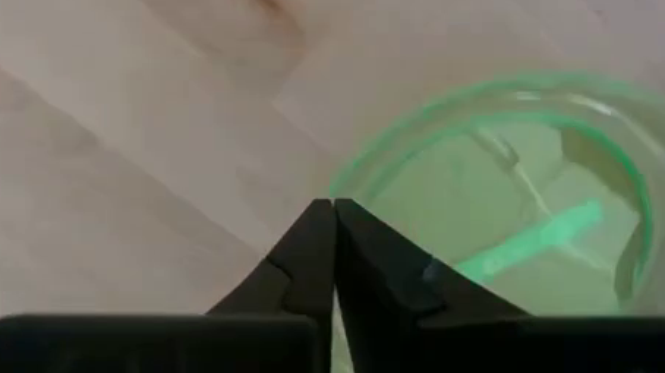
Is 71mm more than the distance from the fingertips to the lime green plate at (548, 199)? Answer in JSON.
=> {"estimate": false}
